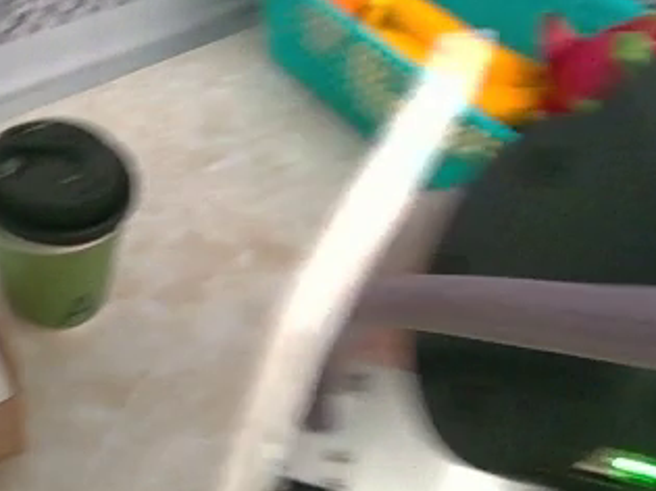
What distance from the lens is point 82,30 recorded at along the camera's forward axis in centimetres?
67.3

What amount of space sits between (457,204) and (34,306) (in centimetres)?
36.8

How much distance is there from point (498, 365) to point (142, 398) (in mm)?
381

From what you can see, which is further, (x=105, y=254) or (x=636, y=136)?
(x=105, y=254)

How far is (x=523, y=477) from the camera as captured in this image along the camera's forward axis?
12.4 cm

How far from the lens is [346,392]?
20.7cm

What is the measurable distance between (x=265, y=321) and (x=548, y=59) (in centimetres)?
32.8

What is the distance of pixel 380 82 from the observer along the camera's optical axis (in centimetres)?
63.8

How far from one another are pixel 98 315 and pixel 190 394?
80 mm

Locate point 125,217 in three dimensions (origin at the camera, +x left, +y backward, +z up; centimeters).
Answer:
(10.8, -42.8, 1.5)

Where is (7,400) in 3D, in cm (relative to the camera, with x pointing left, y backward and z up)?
(15.9, -39.0, -7.8)

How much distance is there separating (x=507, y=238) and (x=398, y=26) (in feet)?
2.036

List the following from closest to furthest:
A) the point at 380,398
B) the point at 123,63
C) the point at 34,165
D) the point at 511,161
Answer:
the point at 511,161
the point at 380,398
the point at 34,165
the point at 123,63

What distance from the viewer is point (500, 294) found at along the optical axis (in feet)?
0.341

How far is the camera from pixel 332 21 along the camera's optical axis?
0.637 meters

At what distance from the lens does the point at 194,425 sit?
0.474m

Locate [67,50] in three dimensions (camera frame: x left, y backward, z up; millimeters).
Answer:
(221, -673, 166)

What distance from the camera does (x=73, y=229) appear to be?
40.8 centimetres

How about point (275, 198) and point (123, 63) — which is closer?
point (275, 198)

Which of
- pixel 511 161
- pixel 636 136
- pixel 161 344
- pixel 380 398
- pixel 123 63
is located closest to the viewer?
pixel 636 136

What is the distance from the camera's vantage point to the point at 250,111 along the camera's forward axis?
0.688 m

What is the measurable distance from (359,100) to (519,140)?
0.544 m

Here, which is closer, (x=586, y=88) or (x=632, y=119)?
(x=632, y=119)
